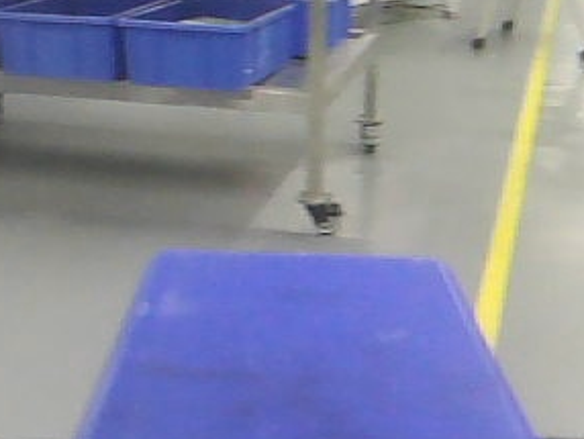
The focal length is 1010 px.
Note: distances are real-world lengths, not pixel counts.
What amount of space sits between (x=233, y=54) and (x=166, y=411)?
248.3 cm

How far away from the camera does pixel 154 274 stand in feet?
0.375

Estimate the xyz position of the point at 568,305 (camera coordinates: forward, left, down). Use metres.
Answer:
(2.309, -0.630, 0.196)

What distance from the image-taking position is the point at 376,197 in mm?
2917

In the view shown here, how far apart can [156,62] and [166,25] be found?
100 millimetres

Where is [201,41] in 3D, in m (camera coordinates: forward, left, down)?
(2.526, 0.226, -0.441)

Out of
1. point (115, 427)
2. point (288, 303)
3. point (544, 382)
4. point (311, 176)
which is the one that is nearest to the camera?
point (115, 427)

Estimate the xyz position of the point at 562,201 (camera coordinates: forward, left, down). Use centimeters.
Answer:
(288.0, -76.7, -5.2)

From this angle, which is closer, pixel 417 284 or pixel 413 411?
pixel 413 411

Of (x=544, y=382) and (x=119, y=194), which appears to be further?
(x=119, y=194)

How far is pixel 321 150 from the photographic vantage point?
2624mm

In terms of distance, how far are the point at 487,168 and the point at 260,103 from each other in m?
0.878

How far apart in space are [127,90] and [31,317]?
671mm

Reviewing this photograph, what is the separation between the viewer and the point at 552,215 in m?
2.775

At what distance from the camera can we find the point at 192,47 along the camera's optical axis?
2535mm

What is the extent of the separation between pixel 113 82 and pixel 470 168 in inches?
45.18

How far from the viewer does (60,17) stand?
2606 mm

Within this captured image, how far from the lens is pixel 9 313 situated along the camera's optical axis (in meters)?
2.311

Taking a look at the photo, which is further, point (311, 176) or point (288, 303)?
point (311, 176)

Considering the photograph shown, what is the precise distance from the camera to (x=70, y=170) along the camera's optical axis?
3.171 meters

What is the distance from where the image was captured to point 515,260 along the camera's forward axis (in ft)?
8.283

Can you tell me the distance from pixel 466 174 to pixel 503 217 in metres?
0.341

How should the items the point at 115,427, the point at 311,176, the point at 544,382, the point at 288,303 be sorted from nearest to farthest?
1. the point at 115,427
2. the point at 288,303
3. the point at 544,382
4. the point at 311,176
